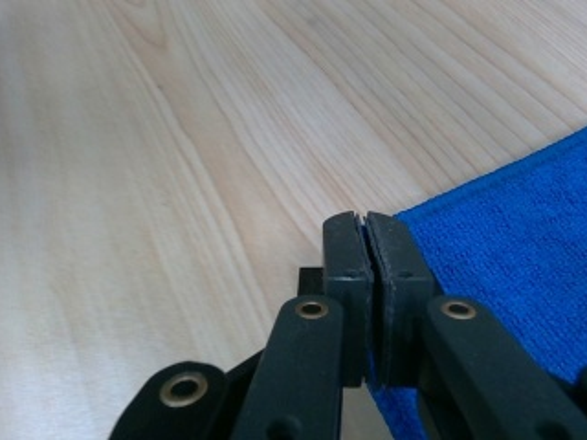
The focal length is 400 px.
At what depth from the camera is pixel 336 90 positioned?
175 millimetres

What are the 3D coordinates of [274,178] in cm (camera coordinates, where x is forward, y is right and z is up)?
(15.7, -0.7, 1.6)

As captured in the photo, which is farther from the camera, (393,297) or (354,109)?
(354,109)

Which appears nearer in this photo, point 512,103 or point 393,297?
point 393,297

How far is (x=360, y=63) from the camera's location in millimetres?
181

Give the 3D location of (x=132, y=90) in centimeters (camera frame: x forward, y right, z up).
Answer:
(19.2, -7.4, 6.1)

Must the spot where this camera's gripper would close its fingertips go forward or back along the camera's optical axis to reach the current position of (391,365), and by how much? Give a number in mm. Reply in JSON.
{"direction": "back", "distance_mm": 34}

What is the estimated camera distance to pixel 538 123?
15.1 centimetres

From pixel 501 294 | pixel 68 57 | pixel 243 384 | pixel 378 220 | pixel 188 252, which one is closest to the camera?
pixel 243 384

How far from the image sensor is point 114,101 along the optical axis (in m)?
0.191

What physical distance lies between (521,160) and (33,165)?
200 mm

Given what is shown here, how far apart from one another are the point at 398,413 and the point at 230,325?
6.2 centimetres

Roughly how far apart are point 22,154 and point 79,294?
78 millimetres

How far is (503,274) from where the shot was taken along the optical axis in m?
0.125

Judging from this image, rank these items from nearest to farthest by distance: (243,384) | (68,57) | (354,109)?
(243,384) → (354,109) → (68,57)

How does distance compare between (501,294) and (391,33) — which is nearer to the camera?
(501,294)

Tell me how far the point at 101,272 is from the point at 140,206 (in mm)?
28

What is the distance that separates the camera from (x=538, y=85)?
0.525 feet

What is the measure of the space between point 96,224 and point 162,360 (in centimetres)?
6.2

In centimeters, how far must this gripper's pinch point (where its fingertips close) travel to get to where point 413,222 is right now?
3.8

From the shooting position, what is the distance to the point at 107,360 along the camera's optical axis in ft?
0.438

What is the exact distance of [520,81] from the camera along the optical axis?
163mm

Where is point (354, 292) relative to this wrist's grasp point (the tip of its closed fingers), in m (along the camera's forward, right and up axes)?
(-0.034, -0.006, -0.008)

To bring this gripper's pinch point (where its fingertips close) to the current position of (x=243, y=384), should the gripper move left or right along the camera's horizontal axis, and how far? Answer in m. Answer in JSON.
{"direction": "left", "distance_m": 0.026}

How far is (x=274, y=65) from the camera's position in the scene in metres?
0.188

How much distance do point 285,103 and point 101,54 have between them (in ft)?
0.341

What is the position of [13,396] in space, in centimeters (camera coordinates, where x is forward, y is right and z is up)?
(13.2, -8.8, -5.6)
